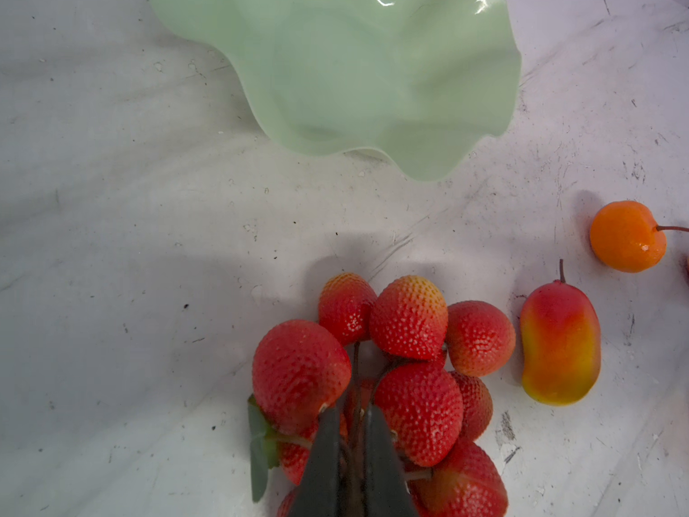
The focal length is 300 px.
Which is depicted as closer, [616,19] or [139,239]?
[139,239]

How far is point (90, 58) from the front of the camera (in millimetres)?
176

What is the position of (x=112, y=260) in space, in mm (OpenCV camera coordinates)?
(-118, 1, 160)

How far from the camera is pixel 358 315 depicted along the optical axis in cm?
16.0

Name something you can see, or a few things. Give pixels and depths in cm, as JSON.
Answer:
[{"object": "mango", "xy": [559, 344], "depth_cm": 20.3}]

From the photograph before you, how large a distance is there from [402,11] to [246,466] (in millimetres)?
314

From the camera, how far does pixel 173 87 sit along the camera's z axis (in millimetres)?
187

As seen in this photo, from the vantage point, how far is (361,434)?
0.091 metres

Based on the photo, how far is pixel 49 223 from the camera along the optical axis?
155mm

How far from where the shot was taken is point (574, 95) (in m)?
0.337

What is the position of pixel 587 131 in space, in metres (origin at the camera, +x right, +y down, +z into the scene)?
(0.273, -0.134, 0.331)

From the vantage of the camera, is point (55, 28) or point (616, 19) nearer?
point (55, 28)

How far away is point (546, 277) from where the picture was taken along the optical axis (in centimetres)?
26.3

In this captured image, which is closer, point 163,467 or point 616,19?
point 163,467

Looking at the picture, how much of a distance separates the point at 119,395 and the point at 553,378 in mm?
253

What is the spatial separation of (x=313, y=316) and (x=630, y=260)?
0.943 ft

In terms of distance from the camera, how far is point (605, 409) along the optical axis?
25.4cm

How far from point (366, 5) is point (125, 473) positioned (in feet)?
1.057
